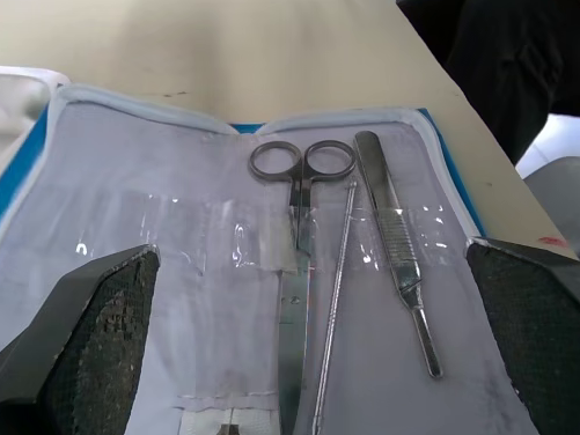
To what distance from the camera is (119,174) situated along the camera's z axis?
0.188 m

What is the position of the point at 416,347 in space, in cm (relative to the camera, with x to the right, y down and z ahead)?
(3.7, 3.8, 13.5)

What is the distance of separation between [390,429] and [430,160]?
0.380 ft

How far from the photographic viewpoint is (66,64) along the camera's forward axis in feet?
0.995

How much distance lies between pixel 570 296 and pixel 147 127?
0.187m

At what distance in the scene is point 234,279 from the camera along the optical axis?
0.499 feet

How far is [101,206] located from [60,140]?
0.126 feet

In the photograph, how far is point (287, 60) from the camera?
285 mm

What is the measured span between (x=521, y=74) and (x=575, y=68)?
0.089 meters

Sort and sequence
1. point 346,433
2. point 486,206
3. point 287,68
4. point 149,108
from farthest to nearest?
point 287,68, point 149,108, point 486,206, point 346,433

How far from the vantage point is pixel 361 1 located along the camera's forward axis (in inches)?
13.85

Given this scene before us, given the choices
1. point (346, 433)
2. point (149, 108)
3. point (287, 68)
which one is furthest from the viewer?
point (287, 68)

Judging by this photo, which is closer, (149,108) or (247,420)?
(247,420)

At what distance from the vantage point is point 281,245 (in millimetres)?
163

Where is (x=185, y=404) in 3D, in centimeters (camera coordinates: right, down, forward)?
(-2.8, 4.9, 12.0)

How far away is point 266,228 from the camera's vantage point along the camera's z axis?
0.169m

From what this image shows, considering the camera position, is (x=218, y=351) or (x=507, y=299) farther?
(x=218, y=351)

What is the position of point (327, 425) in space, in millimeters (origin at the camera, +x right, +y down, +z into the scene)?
(10, 54, 119)

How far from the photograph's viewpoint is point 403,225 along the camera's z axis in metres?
0.171

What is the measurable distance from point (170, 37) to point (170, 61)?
4.1 centimetres

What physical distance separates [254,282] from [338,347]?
0.115ft

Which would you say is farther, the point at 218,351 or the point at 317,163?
the point at 317,163

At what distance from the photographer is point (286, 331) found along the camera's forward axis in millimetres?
139
